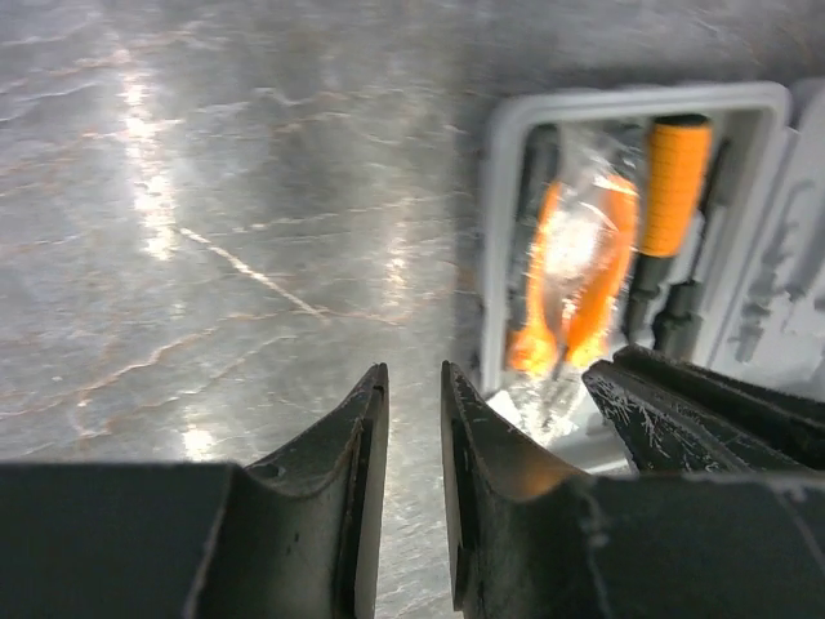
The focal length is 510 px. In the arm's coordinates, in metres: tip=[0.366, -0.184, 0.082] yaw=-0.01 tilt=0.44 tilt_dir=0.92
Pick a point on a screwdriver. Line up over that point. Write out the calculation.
Screwdriver: at (679, 138)
Spot straight below the gripper: (368, 279)
Error right in the image ~ 0.114 m
Error up in the image ~ 0.054 m
Image right, in the arm's axes = (cos(yaw), sin(yaw)) = (cos(-0.01), sin(-0.01)) = (1.000, -0.010)
Image up, in the arm's axes = (-sin(yaw), cos(yaw)) = (0.010, 1.000)
Move = error right * image right + error up * image up = 0.114 * (1.000, -0.010) + 0.054 * (0.010, 1.000) = (0.115, 0.053) m
Goal = tip + move = (0.366, -0.184) + (0.115, 0.053) = (0.481, -0.131) m
Distance to move = sqrt(0.115**2 + 0.053**2) = 0.127 m
Lined up before the move (within 0.02 m)? 0.127 >= 0.02, so no
